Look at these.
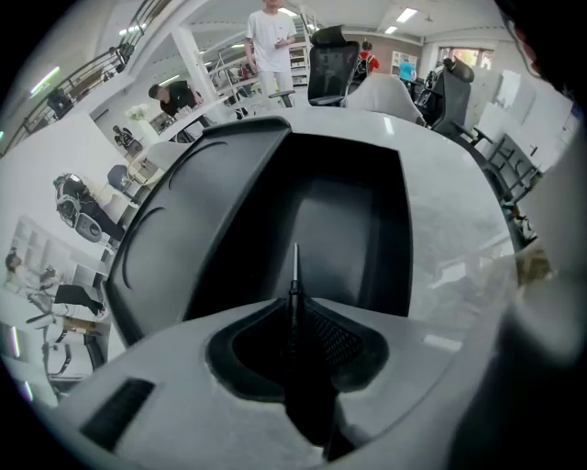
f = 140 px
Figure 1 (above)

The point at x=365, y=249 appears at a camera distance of fourteen centimetres.
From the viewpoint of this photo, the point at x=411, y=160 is nineteen centimetres away.
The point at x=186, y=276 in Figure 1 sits eight centimetres from the camera.
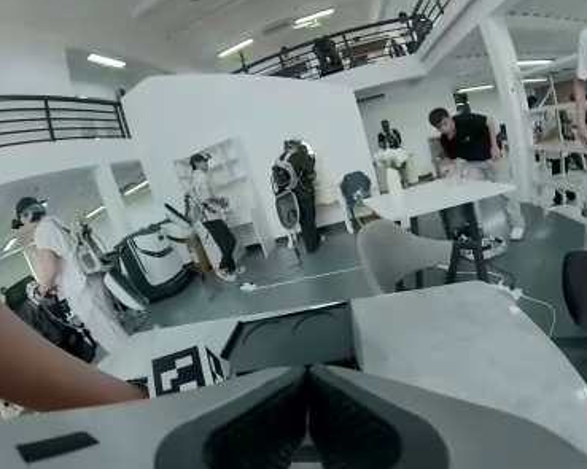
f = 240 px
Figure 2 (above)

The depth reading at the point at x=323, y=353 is thirty-five centimetres.
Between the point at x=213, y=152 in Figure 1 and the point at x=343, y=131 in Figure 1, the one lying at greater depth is the point at x=343, y=131 in Figure 1.
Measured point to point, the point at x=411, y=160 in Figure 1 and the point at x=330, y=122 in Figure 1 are twenty centimetres apart.
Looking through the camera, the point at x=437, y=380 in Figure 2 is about twenty-nine centimetres away.
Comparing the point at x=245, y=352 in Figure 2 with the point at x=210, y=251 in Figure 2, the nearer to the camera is the point at x=245, y=352 in Figure 2.
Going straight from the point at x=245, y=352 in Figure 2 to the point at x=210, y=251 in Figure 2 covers three hundred forty-two centimetres.
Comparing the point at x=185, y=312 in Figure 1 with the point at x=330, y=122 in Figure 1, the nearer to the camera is the point at x=185, y=312 in Figure 1.
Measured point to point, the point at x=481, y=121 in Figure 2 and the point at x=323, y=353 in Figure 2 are two hundred fifty-three centimetres apart.
